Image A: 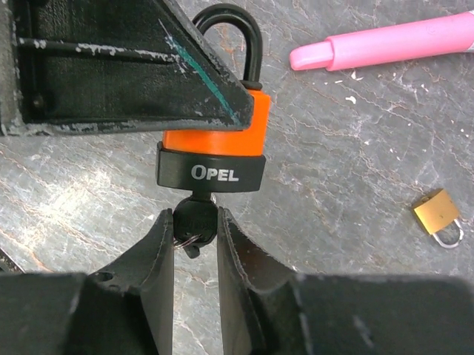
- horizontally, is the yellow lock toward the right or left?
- right
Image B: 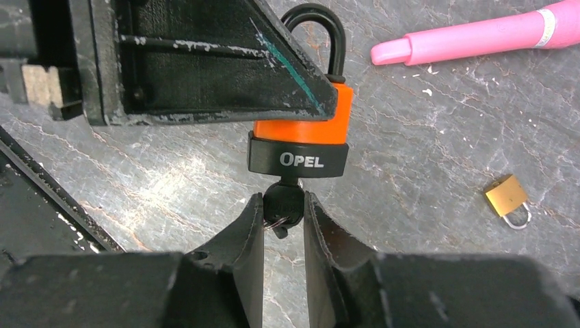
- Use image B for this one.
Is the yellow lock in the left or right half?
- right
